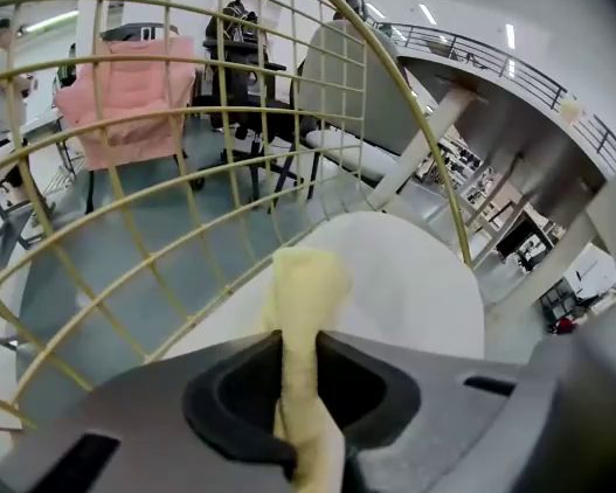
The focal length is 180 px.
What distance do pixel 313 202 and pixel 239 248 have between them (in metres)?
0.585

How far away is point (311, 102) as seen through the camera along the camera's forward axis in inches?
17.28

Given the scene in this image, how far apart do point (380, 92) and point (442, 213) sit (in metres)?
1.116

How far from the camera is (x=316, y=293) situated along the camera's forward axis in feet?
0.330

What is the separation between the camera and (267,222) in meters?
0.890

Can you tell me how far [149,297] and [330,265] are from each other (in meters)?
0.731

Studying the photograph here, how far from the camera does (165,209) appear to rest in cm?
72.2

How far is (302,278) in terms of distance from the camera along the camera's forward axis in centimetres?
10.1

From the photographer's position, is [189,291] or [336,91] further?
[189,291]

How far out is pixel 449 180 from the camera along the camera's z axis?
0.775 ft

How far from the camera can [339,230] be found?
21.8 cm

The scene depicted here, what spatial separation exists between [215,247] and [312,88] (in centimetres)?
70.0

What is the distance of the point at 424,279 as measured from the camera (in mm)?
201

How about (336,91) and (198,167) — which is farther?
(198,167)

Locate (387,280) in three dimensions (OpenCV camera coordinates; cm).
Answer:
(9.3, 4.0, 19.4)

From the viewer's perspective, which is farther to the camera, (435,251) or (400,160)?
(400,160)

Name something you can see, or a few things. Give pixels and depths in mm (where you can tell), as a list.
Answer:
- white seat (405, 283): 195 mm
- yellow cloth (305, 338)

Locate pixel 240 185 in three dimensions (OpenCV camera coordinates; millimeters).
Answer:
(-418, -383, 1009)
